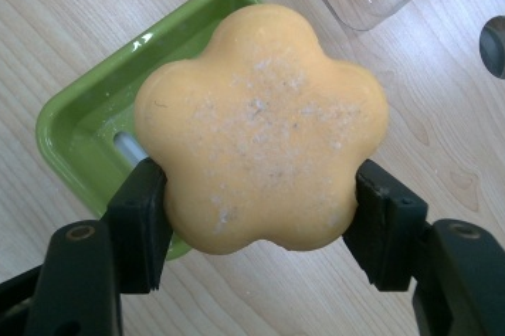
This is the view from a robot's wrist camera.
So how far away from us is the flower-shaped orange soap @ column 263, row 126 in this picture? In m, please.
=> roughly 0.071m
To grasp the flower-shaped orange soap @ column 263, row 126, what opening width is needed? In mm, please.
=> roughly 60mm
